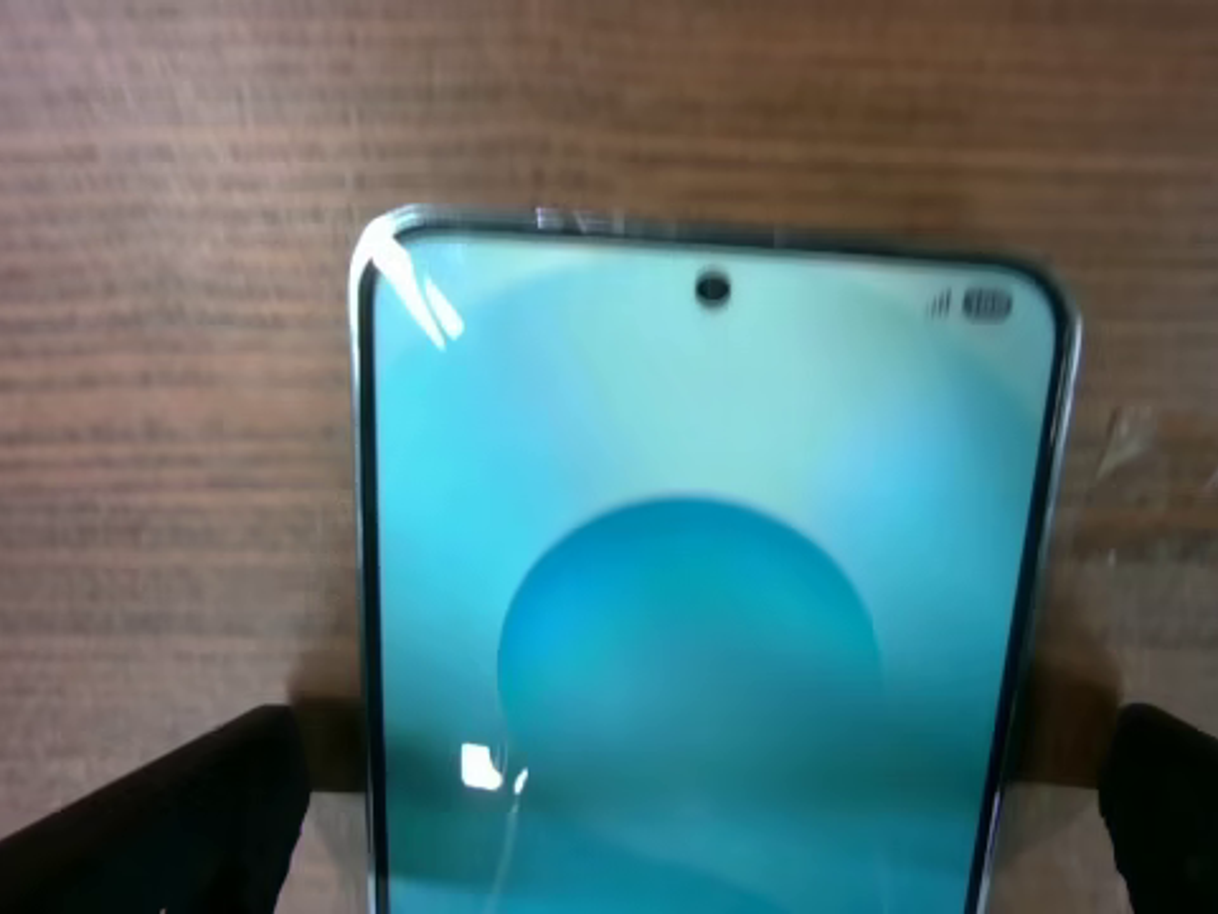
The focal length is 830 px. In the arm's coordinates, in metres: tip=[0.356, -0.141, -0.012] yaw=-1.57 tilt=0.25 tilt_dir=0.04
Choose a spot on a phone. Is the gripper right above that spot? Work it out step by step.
Phone: at (699, 778)
Going straight down, the gripper lands at: (705, 750)
Offset right in the image ~ 0.000 m
Offset up in the image ~ -0.004 m
Image right, in the arm's axes = (cos(yaw), sin(yaw)) = (cos(-1.57), sin(-1.57)) = (0.001, -1.000)
Image up, in the arm's axes = (-sin(yaw), cos(yaw)) = (1.000, 0.001)
Move = offset right * image right + offset up * image up = 0.000 * (0.001, -1.000) + (-0.004) * (1.000, 0.001) = (-0.004, 0.000) m
New position = tip + move = (0.356, -0.141) + (-0.004, 0.000) = (0.352, -0.141) m
Length of the move = sqrt((-0.004)**2 + 0.000**2) = 0.004 m
Lined up (within 0.02 m)? 0.004 < 0.02, so yes
